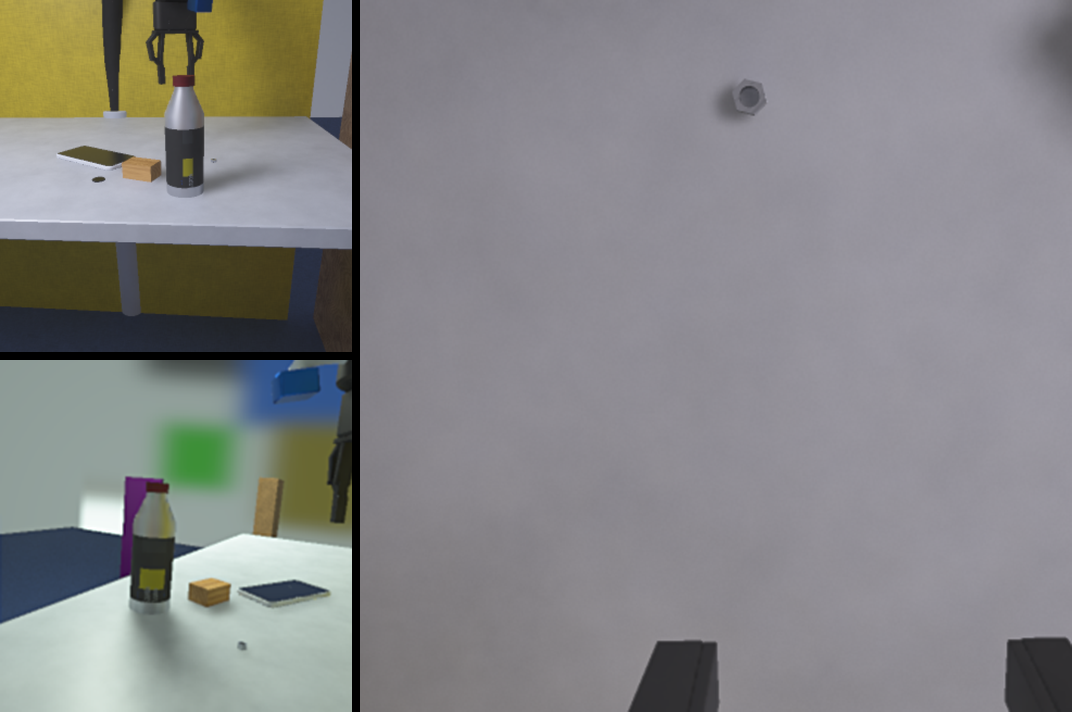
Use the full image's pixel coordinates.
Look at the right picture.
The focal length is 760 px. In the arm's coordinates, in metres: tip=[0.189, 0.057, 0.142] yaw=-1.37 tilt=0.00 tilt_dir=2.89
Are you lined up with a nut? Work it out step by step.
Nut: at (741, 88)
Where the gripper would land: (830, 433)
Gap right in the picture ≈ -0.029 m
Gap up in the picture ≈ 0.115 m
Picture right, in the arm's axes = (cos(yaw), sin(yaw)) = (cos(-1.37), sin(-1.37)) = (0.199, -0.980)
Picture up, in the arm's axes = (-sin(yaw), cos(yaw)) = (0.980, 0.199)
Move = gap right · picture right + gap up · picture up = -0.029 · (0.199, -0.980) + 0.115 · (0.980, 0.199) = (0.107, 0.051) m
Target = tip + move = (0.189, 0.057) + (0.107, 0.051) = (0.296, 0.108) m
Length of the move = √(0.107² + 0.051²) = 0.119 m
Lined up (within 0.02 m)? 0.119 ≥ 0.02, so no
